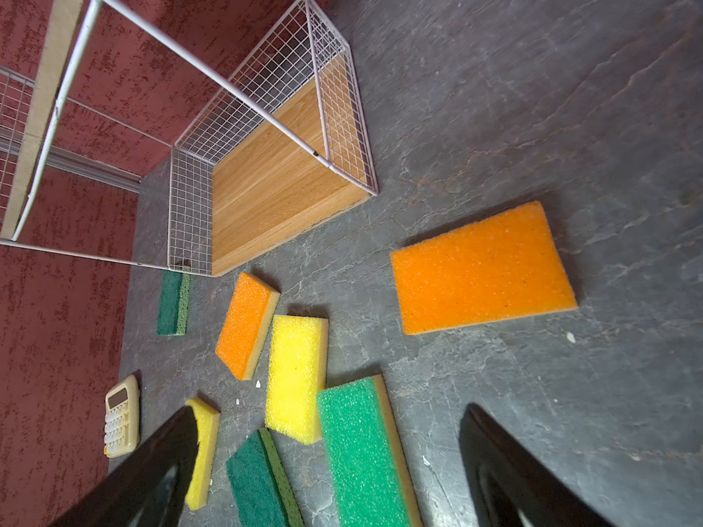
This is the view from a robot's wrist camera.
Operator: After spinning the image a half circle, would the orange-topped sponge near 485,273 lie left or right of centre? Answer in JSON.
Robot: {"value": "left"}
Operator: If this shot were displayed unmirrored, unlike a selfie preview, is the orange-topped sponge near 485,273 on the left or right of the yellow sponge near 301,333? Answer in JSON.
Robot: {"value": "right"}
